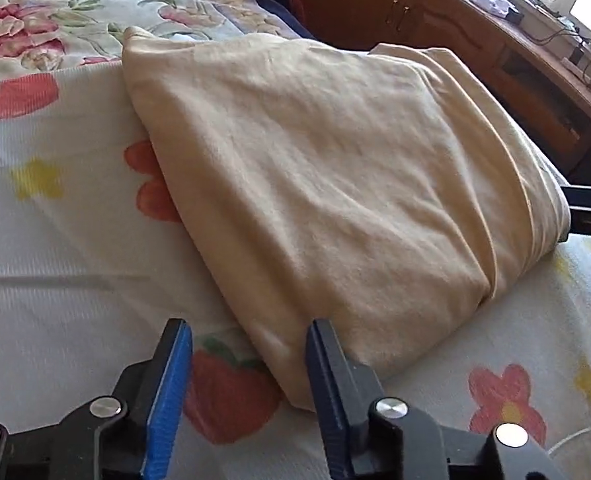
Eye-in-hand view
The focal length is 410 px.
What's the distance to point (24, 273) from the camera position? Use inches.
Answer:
4.5 in
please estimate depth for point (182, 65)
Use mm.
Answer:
159 mm
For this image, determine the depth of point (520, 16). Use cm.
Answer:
114.2 cm
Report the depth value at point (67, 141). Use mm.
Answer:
155 mm
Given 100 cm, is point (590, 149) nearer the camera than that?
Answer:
yes
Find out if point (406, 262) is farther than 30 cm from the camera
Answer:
no
